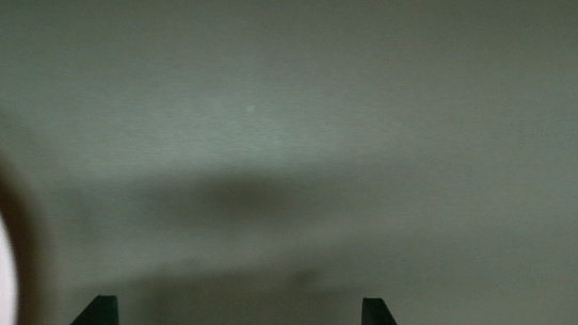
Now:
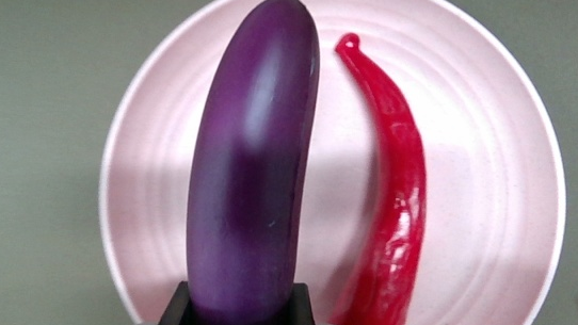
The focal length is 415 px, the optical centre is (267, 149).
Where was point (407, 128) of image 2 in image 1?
out of view
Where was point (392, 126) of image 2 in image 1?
out of view
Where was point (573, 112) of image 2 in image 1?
[86, 200]
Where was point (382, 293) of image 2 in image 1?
out of view
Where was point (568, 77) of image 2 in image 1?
[82, 168]
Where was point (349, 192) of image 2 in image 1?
out of view
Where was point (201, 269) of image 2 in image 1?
out of view
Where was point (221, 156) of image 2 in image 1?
out of view
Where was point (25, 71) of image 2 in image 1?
out of view
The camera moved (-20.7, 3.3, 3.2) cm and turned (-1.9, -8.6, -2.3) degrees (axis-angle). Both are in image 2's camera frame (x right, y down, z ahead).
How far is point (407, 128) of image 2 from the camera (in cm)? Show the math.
Match in image 1: out of view, so can't triangulate
Depth ≈ 18.1 cm
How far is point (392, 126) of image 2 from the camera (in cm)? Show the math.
Match in image 1: out of view, so can't triangulate
Depth ≈ 18.2 cm
